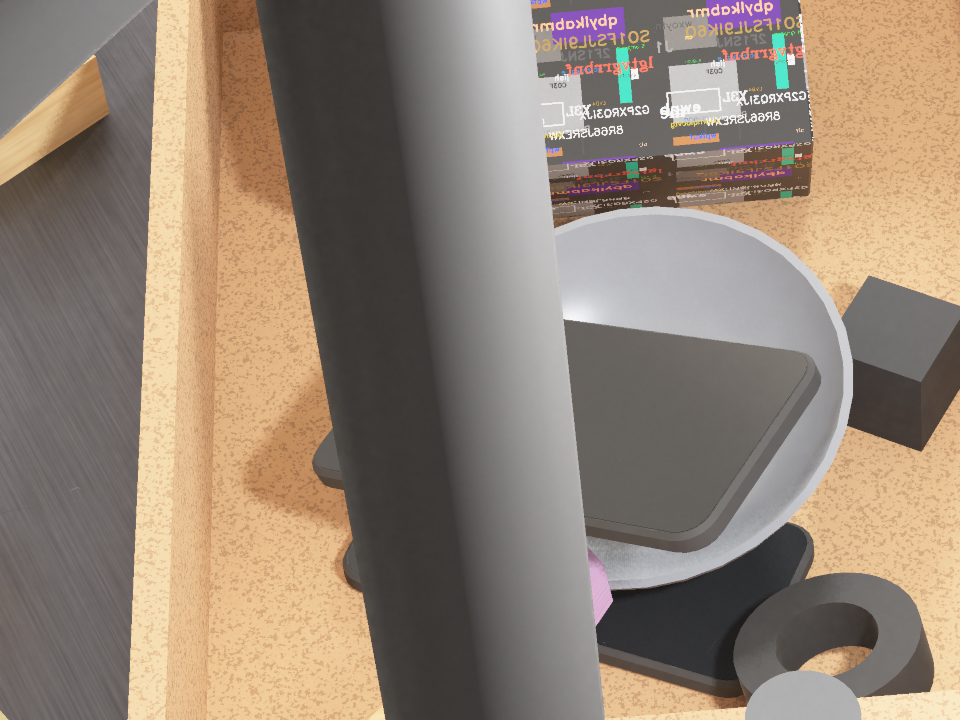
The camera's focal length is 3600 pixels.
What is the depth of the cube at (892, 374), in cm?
117.6
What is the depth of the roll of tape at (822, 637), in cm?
110.5
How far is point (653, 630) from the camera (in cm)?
112.5
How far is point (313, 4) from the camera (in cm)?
53.3
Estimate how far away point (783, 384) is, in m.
1.06
